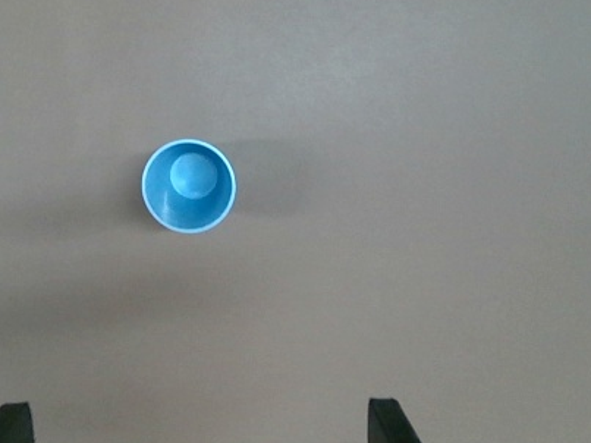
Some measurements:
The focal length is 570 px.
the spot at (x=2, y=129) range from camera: 0.530 m
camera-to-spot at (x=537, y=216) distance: 0.607 m
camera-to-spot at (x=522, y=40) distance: 0.572 m
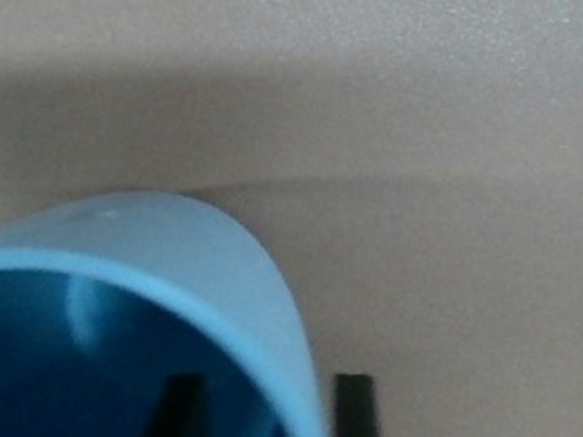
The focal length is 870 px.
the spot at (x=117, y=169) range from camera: 0.205 m
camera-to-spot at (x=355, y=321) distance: 0.211 m
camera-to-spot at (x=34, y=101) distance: 0.202 m
